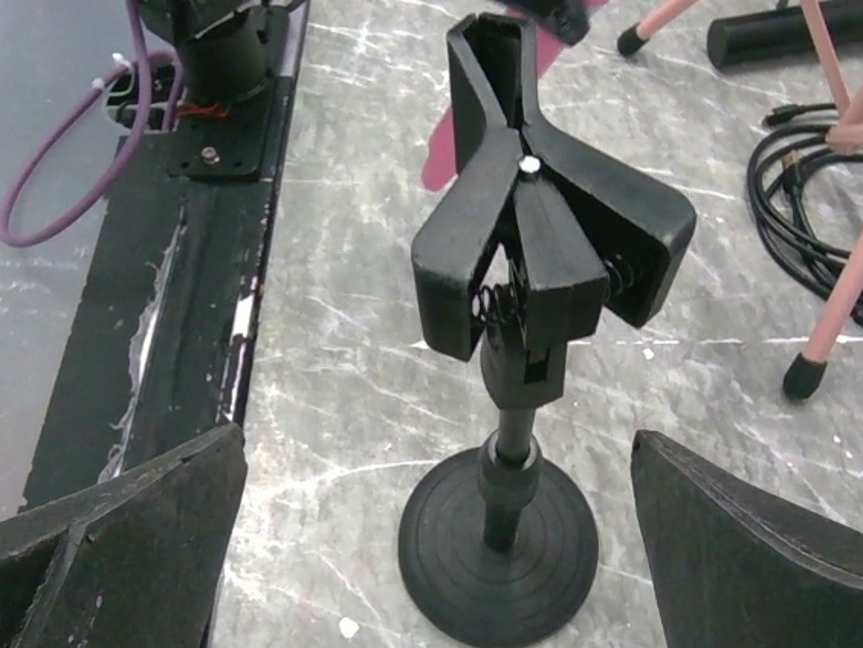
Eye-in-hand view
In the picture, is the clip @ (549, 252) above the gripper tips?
yes
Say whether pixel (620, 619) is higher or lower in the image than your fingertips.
lower
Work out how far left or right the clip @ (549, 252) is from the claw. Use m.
0.021 to the right
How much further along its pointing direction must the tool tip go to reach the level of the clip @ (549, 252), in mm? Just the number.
6
